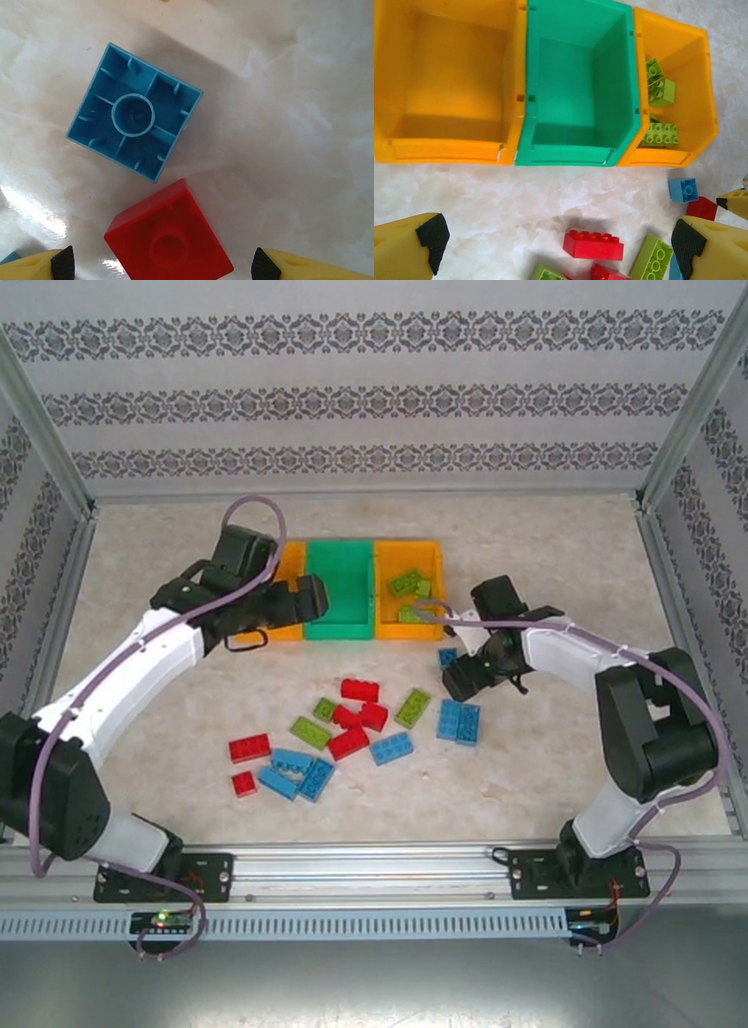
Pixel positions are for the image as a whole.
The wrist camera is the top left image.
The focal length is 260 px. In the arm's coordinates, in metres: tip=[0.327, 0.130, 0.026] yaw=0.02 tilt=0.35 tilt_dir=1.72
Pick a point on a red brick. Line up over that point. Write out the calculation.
Red brick: at (170, 244)
Going straight down, the gripper lands at: (162, 262)
Error right in the image ≈ 0.003 m
Error up in the image ≈ 0.009 m
Image right, in the arm's axes = (cos(yaw), sin(yaw)) = (cos(0.02), sin(0.02)) = (1.000, 0.020)
Image up, in the arm's axes = (-sin(yaw), cos(yaw)) = (-0.020, 1.000)
Move = error right × image right + error up × image up = 0.003 × (1.000, 0.020) + 0.009 × (-0.020, 1.000) = (0.003, 0.009) m
Target = tip + move = (0.327, 0.130) + (0.003, 0.009) = (0.330, 0.139) m
Length of the move = √(0.003² + 0.009²) = 0.009 m
Lined up already (within 0.02 m)? 0.009 < 0.02, so yes
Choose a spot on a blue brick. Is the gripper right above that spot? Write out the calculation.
Blue brick: at (135, 112)
Going straight down, the gripper lands at: (162, 262)
Error right in the image ≈ -0.010 m
Error up in the image ≈ 0.053 m
Image right, in the arm's axes = (cos(yaw), sin(yaw)) = (cos(0.02), sin(0.02)) = (1.000, 0.020)
Image up, in the arm's axes = (-sin(yaw), cos(yaw)) = (-0.020, 1.000)
Move = error right × image right + error up × image up = -0.010 × (1.000, 0.020) + 0.053 × (-0.020, 1.000) = (-0.011, 0.053) m
Target = tip + move = (0.327, 0.130) + (-0.011, 0.053) = (0.316, 0.183) m
Length of the move = √((-0.011)² + 0.053²) = 0.054 m
Lined up (within 0.02 m)? 0.054 ≥ 0.02, so no
